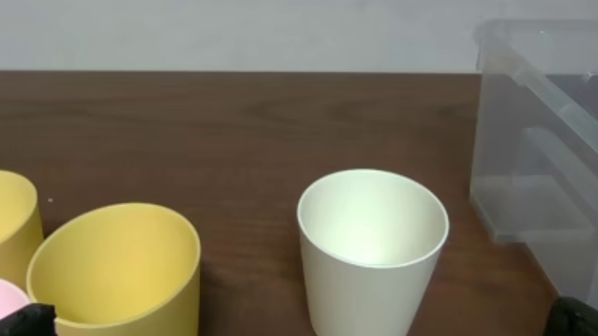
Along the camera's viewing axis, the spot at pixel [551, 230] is 31.0 cm out.
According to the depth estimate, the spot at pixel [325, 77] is 60.5 cm from the camera.
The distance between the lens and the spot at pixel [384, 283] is 23.4 cm.
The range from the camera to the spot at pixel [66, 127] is 49.6 cm.
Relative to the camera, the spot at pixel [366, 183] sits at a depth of 29.2 cm.
